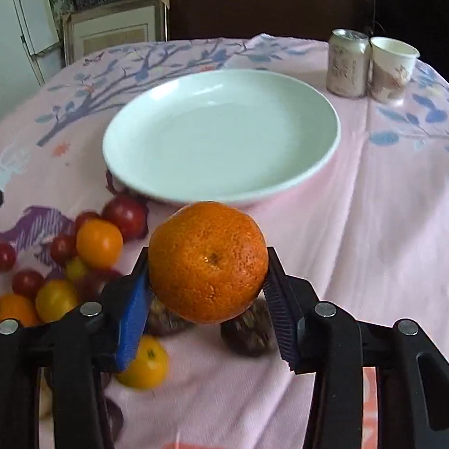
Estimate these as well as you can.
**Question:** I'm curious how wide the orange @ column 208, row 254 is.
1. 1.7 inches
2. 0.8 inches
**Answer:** 1.

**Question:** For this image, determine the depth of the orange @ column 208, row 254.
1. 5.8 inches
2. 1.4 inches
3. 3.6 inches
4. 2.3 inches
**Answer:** 3.

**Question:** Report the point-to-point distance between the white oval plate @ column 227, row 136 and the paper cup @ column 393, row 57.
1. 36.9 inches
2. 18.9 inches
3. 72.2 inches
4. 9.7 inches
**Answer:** 4.

